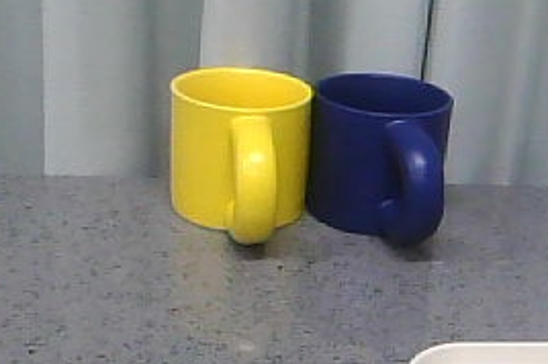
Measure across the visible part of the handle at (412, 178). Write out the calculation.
Real size ≈ 7.1 cm
Endpoints: (412, 123), (412, 244)
Size in the image = 244 − 123 = 121 px
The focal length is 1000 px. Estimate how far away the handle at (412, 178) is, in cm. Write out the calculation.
Depth = focal length × real size ÷ size in the image = 1000 × 7.1 ÷ 121 = 58.7 cm
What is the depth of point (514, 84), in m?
0.699
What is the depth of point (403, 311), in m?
0.541
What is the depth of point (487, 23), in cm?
67.2
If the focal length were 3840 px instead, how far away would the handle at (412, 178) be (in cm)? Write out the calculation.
Depth = focal length × real size ÷ size in the image = 3840 × 7.1 ÷ 121 = 225.3 cm
